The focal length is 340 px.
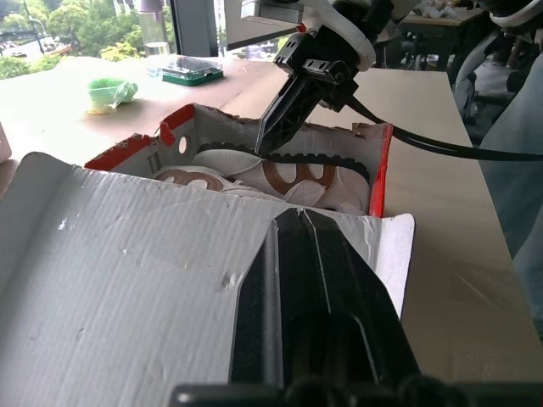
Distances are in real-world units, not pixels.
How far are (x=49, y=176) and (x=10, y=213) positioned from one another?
1.10 inches

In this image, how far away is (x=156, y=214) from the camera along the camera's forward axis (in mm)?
175

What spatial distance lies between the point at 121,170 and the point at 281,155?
0.129 metres

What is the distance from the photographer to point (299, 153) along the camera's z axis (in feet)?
0.955

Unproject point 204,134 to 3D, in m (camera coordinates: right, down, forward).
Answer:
(-0.062, -0.067, 0.312)

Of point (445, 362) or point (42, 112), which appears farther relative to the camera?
point (42, 112)

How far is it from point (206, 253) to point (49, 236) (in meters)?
0.096

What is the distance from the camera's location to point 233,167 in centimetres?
28.8

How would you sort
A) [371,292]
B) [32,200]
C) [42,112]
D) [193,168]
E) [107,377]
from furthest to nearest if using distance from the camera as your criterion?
[42,112] > [193,168] > [32,200] > [107,377] > [371,292]

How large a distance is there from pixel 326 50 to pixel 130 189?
0.507 ft

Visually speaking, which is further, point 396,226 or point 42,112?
point 42,112

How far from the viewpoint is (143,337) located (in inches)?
5.91

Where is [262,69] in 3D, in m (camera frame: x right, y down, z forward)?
(-0.016, -0.311, 0.755)

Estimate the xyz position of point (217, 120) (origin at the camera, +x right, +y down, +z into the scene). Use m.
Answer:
(-0.048, -0.077, 0.303)

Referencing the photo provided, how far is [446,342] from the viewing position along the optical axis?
7.93 inches

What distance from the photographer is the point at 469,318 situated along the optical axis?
0.216m

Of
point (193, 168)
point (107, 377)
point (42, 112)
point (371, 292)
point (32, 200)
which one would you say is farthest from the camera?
point (42, 112)

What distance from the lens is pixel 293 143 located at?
0.289m

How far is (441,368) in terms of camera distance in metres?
0.189

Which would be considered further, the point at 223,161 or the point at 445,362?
the point at 223,161

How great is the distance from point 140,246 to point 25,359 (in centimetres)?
7.4

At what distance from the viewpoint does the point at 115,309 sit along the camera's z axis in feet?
0.512

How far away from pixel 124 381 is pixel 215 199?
3.64 inches
